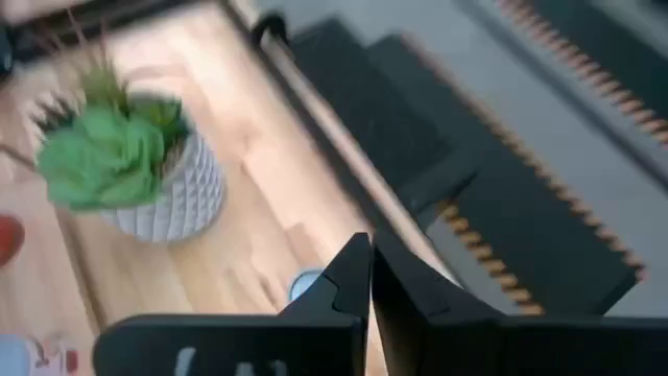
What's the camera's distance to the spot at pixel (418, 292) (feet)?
0.2

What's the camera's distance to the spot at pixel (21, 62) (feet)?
1.7

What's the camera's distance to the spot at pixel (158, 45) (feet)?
1.8

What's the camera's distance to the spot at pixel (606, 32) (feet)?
6.3

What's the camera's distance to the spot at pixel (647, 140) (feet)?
5.3

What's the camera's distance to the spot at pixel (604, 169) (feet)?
5.0

